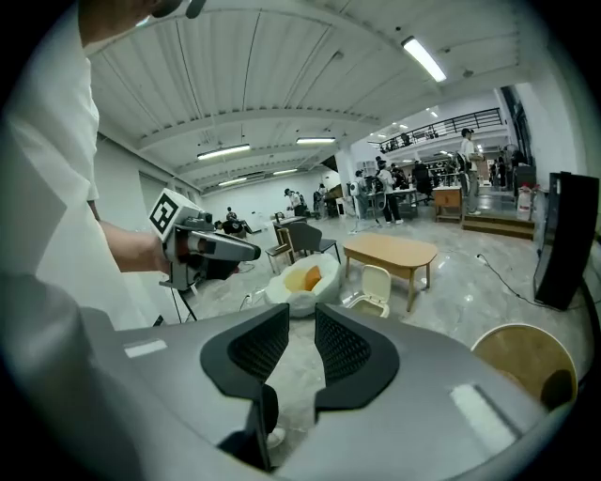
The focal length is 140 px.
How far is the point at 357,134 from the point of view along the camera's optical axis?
149.94 inches

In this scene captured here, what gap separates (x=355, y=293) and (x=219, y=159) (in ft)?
14.64

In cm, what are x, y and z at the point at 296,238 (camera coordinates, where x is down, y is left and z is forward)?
(3.2, 7.5, 196.7)

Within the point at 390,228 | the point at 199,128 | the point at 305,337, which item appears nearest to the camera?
the point at 305,337

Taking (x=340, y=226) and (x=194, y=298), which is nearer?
(x=194, y=298)

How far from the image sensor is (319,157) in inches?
197.83

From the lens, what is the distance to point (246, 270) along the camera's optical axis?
9.125ft

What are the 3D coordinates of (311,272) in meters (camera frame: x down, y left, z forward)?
(0.404, -0.104, 1.515)

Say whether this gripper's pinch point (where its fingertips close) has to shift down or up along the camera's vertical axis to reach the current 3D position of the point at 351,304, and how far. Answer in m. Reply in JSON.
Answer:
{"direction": "down", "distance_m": 0.377}

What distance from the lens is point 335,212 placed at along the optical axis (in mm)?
5334

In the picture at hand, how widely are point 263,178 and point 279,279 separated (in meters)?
4.37

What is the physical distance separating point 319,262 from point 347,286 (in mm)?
442

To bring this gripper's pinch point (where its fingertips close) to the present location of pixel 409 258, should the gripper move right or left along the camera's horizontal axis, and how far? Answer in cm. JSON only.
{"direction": "right", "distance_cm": 86.9}

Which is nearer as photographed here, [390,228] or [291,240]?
[291,240]

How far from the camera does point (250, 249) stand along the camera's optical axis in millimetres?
208

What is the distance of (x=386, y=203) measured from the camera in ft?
10.94

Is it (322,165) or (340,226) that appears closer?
(340,226)

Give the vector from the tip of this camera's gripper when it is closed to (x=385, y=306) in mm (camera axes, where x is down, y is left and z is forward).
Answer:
(356, -490, 595)

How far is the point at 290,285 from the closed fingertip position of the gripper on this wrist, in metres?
1.48

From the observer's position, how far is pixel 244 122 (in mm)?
2092

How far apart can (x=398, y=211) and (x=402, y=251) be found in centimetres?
277.8

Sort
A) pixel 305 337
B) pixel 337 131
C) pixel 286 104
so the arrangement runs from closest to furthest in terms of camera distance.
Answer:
pixel 305 337, pixel 286 104, pixel 337 131

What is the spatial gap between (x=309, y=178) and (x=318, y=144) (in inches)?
52.60

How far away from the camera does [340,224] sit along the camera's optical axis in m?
4.54

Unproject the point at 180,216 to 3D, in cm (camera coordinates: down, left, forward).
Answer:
(-2.9, 18.2, 17.6)

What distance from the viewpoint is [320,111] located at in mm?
2438

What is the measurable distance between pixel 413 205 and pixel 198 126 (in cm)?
496.4
